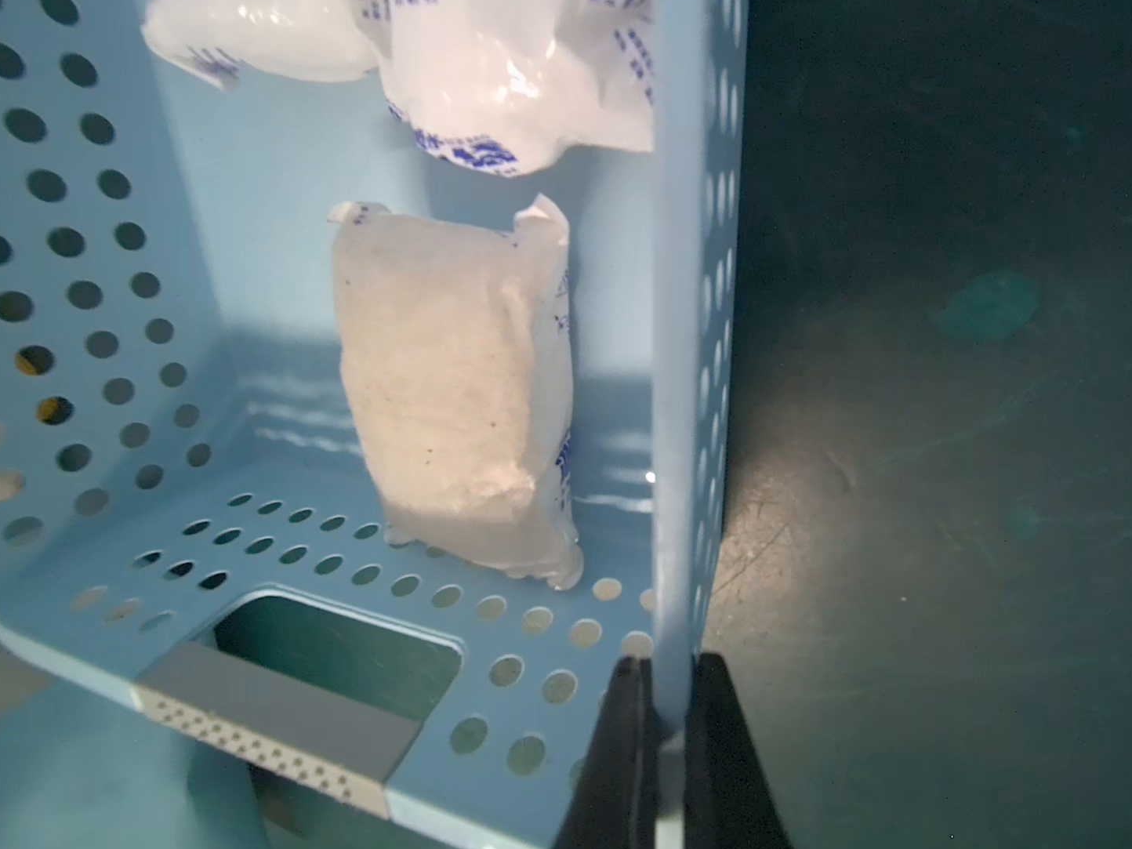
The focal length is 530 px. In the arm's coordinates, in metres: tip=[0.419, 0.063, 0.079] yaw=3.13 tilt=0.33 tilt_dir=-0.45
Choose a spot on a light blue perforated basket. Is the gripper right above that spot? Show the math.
Light blue perforated basket: pixel (121, 398)
Spot straight below the gripper: (715, 506)
Offset right in the picture: about -0.184 m
Offset up in the picture: about 0.022 m
Picture right, in the arm's axes = (cos(yaw), sin(yaw)) = (cos(3.13), sin(3.13)) = (-1.000, 0.012)
Picture up, in the arm's axes = (-sin(yaw), cos(yaw)) = (-0.012, -1.000)
Move = offset right * picture right + offset up * picture up = -0.184 * (-1.000, 0.012) + 0.022 * (-0.012, -1.000) = (0.184, -0.024) m
New position = tip + move = (0.419, 0.063) + (0.184, -0.024) = (0.603, 0.039) m
Distance to move = sqrt(0.184^2 + (-0.024)^2) = 0.186 m
Lined up (within 0.02 m)? 0.186 >= 0.02, so no
